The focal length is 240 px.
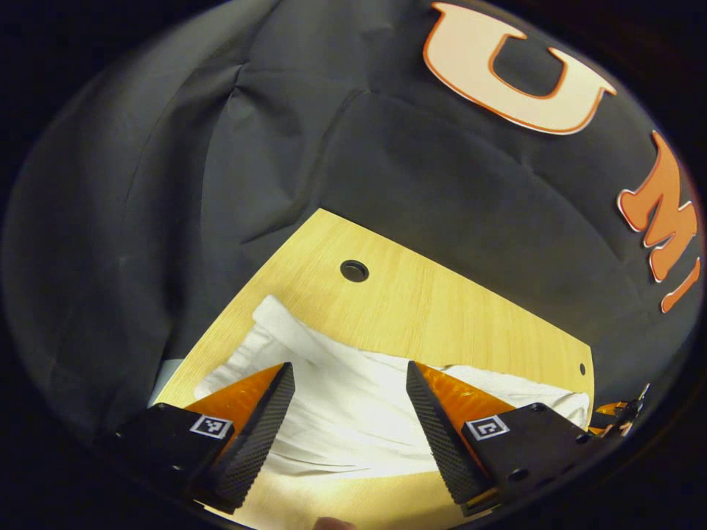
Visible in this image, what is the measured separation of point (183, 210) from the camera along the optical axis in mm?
375

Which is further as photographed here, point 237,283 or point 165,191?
point 237,283

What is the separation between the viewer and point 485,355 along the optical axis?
0.396 m

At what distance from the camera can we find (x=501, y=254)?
45.7cm

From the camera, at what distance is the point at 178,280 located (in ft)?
1.547

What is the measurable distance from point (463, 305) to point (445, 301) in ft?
0.169

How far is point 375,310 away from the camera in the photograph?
393 millimetres

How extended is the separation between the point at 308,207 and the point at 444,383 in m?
0.486

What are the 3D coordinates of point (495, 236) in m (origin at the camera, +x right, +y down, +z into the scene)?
(0.299, -0.069, 0.429)

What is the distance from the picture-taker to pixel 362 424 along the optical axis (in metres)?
0.238

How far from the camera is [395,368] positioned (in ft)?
1.029

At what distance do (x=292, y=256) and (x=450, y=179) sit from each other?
12.94 inches

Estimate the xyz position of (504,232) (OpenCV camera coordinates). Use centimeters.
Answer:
(31.2, -7.6, 41.2)

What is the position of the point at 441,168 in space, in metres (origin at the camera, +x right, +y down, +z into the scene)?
(0.157, -0.196, 0.366)

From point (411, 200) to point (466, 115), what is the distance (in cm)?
22.5

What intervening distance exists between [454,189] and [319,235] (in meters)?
0.284

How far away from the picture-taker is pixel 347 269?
1.432 ft

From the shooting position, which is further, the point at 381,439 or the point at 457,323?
the point at 457,323

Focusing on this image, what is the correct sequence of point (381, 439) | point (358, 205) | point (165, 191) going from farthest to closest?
point (358, 205) → point (165, 191) → point (381, 439)

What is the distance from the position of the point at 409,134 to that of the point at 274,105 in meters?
0.237

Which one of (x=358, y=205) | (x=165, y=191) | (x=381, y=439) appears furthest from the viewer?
(x=358, y=205)

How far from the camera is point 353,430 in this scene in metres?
0.227

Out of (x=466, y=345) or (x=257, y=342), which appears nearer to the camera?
(x=257, y=342)
